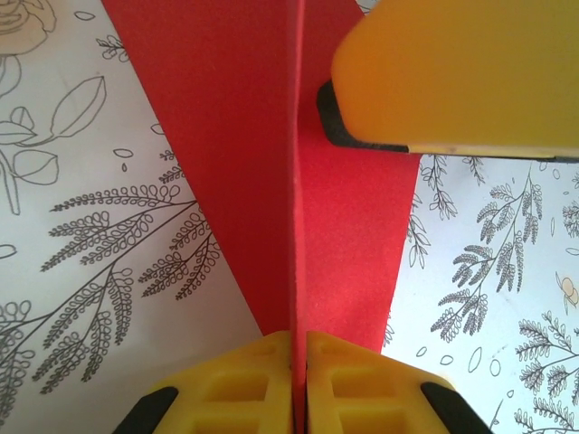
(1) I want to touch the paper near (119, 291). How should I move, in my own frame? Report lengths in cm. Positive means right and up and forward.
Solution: (-4.3, 1.9, -0.2)
